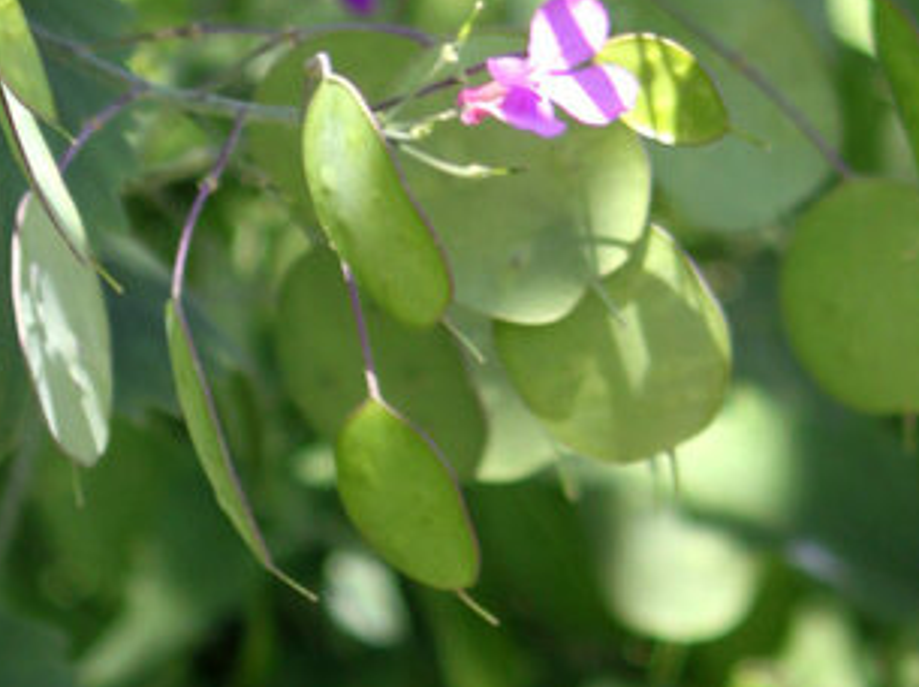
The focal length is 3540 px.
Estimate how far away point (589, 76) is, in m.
0.530
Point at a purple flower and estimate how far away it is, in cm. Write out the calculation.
Location: (555, 73)
Endpoints: (468, 125), (607, 37)
Size in the image = sqrt((607 - 468)**2 + (125 - 37)**2) = 165 px
Physical size ~ 2.5 cm
Distance = focal length * physical size / size in the image = 3540 * 2.5 / 165 = 53.6 cm
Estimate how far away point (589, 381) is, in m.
0.567
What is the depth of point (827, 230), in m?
0.630
